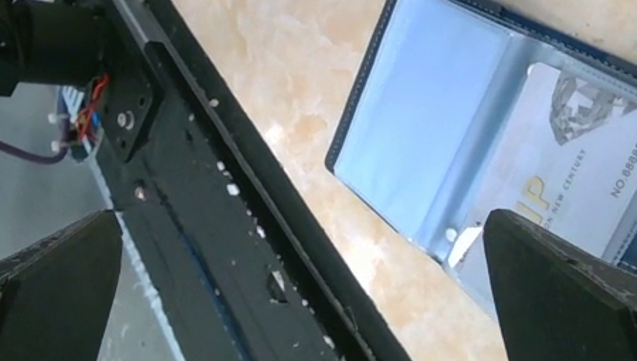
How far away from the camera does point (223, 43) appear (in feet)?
1.22

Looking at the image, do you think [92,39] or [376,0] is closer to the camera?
[376,0]

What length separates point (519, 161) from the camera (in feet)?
0.73

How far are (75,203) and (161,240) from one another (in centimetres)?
14.5

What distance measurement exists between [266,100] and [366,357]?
146 mm

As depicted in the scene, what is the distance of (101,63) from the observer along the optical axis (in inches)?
18.10

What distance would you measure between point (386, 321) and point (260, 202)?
0.356 feet

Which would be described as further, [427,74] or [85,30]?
[85,30]

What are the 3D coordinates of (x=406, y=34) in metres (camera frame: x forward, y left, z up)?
(0.258, -0.037, 0.062)

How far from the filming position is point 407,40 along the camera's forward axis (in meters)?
0.26

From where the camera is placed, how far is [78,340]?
4.86 inches

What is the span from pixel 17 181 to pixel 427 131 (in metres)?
0.52

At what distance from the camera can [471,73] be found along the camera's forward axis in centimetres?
23.7

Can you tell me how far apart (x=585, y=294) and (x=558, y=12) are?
0.499 feet

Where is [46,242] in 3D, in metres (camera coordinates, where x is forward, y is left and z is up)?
(0.116, 0.051, -0.011)

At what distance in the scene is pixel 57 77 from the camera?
1.464ft

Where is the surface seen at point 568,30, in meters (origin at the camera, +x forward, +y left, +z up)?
(0.216, -0.090, 0.054)

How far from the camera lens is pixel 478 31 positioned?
0.23 m

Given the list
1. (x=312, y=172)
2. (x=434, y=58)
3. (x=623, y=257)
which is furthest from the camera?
(x=312, y=172)

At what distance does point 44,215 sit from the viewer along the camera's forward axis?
57.6cm

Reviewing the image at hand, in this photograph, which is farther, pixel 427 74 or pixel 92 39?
pixel 92 39

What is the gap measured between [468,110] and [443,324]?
0.09 metres

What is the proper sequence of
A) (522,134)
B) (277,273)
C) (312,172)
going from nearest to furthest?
(522,134) < (312,172) < (277,273)
